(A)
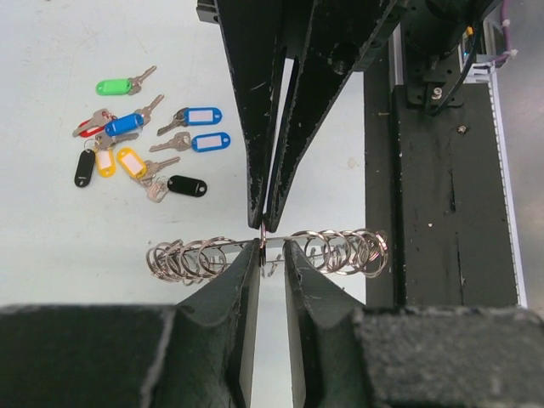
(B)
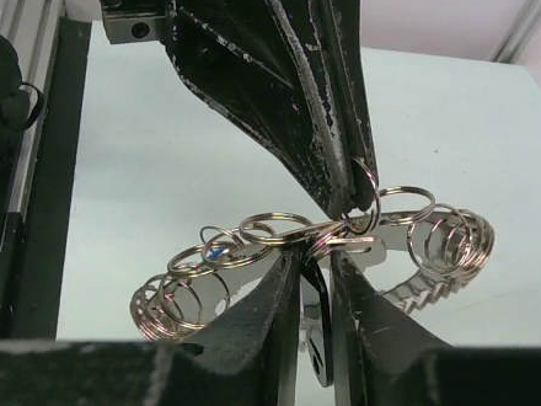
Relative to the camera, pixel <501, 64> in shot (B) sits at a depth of 79.3 centimeters.
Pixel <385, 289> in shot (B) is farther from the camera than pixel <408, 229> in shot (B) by 32.2 centimeters.
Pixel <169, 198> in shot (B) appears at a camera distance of 49.8 centimeters.
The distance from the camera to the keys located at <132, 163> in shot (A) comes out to 40.3 centimeters.
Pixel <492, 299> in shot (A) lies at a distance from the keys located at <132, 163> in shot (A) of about 43.5 centimeters.
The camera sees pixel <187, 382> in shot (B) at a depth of 4.1 centimeters.
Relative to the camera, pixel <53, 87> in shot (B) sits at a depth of 57.4 centimeters.
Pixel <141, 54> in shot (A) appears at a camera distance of 45.2 centimeters.
